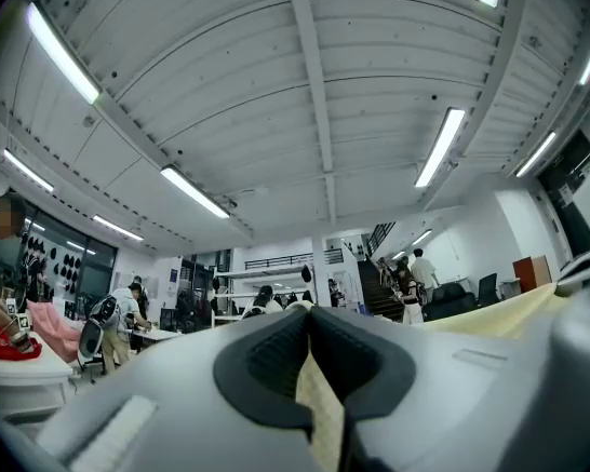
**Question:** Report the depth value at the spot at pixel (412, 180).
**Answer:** Approximately 93.8 inches

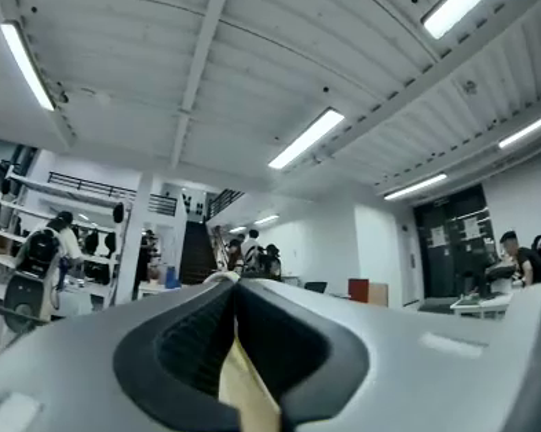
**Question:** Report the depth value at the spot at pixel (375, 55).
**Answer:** Approximately 58.3 inches

